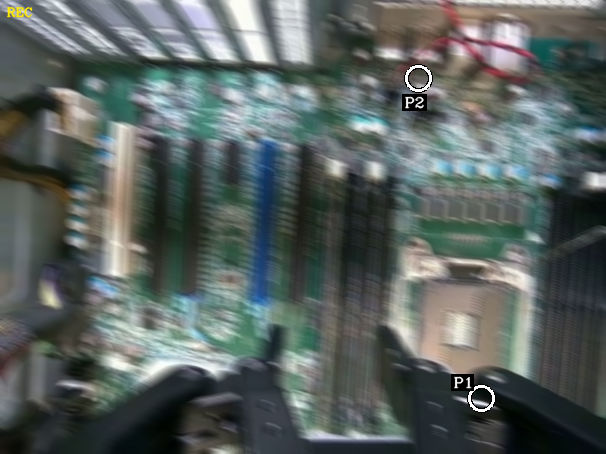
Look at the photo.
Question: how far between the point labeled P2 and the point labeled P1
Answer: 6.9 inches

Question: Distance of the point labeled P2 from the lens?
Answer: 8.3 inches

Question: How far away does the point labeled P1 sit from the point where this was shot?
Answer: 3.8 inches

